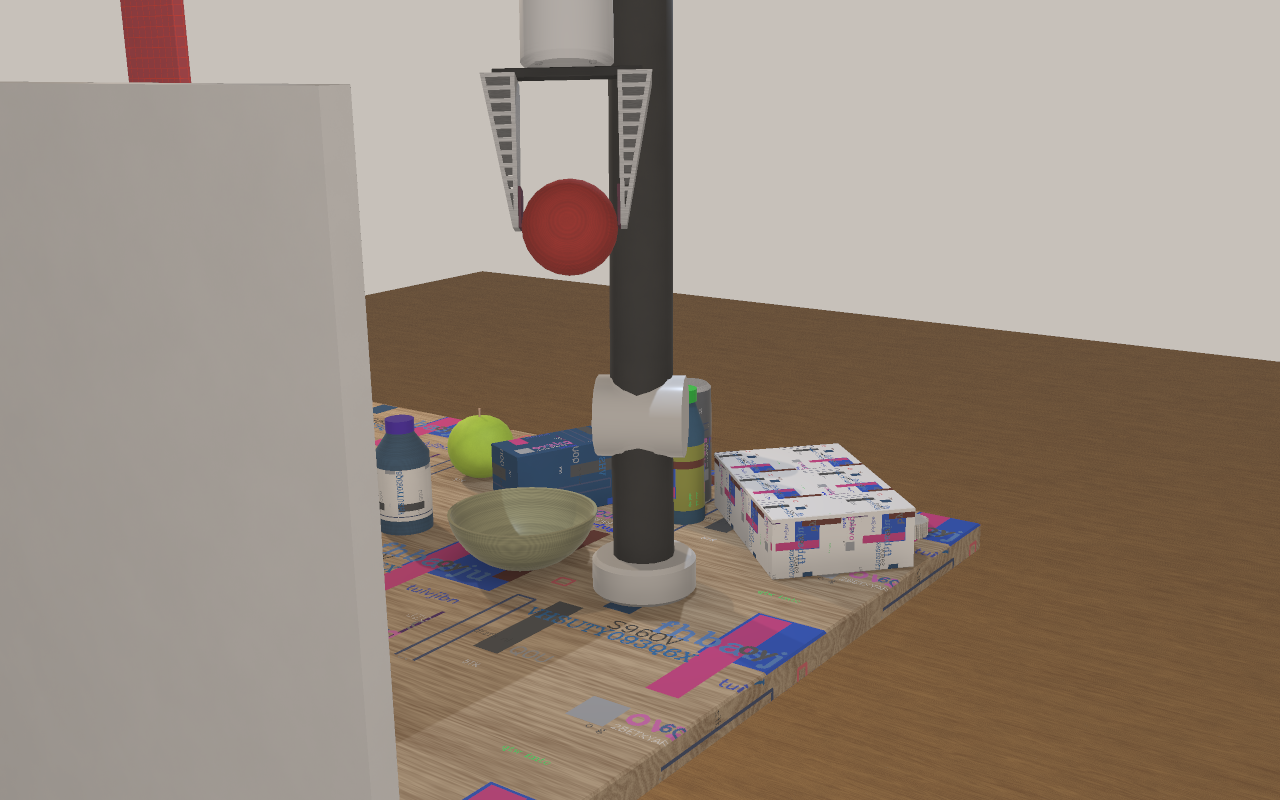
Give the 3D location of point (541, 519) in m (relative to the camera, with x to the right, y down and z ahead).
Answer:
(-0.100, 0.122, 1.407)

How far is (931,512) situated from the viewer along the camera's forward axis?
372.7cm

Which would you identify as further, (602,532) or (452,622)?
(602,532)

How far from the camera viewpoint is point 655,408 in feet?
3.943

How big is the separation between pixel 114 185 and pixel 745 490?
0.750m

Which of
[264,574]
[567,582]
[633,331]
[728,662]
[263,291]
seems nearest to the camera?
[263,291]

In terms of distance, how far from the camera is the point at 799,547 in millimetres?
1293

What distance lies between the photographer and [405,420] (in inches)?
55.91

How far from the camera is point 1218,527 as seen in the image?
3577 millimetres

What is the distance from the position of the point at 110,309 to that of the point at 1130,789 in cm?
205.7

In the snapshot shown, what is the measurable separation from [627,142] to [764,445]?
3.527 metres

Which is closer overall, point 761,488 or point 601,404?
point 601,404

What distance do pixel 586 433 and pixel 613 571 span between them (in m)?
0.308

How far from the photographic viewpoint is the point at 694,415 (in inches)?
56.19

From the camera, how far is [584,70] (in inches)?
34.32

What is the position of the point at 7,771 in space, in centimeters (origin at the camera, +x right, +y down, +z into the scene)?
(-46.0, 27.0, 100.4)

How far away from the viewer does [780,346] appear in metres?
5.747

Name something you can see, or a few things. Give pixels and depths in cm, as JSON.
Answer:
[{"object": "box", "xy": [813, 511], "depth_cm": 129.9}]
